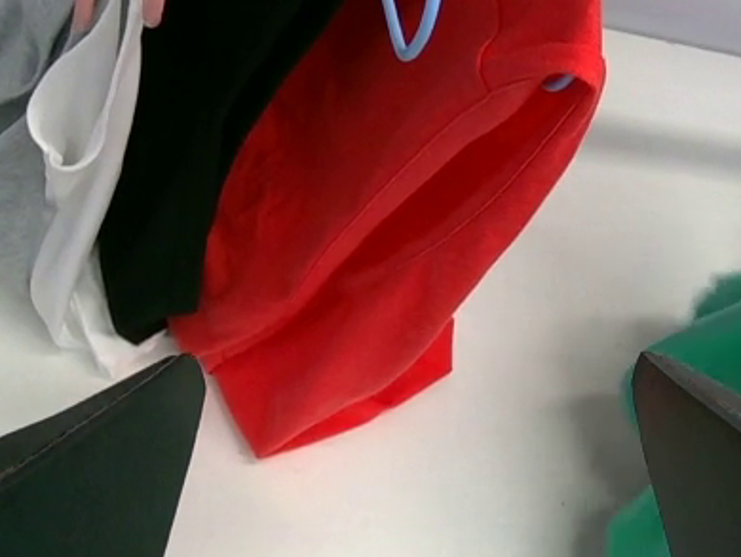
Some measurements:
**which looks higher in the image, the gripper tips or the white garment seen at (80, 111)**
the white garment seen at (80, 111)

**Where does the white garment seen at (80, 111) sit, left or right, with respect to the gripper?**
left

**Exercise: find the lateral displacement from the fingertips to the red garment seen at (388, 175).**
left by 1.2 cm

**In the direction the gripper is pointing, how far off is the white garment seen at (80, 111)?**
15.9 cm

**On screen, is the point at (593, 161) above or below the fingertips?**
above

